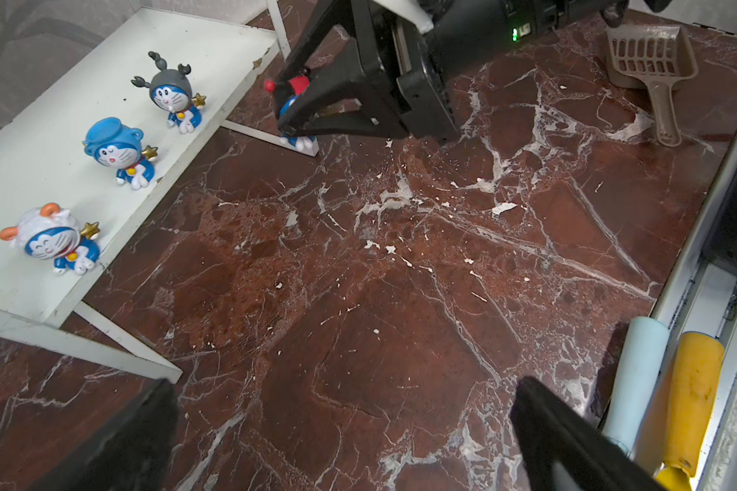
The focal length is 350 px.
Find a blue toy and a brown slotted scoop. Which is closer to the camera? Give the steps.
Blue toy: at (112, 143), depth ≈ 22.5 cm
Brown slotted scoop: at (652, 60), depth ≈ 44.9 cm
Compare the depths: 22.5 < 44.9
Closer to the camera: blue toy
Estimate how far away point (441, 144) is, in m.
0.450
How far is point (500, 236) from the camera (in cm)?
37.0
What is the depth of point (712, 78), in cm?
43.3
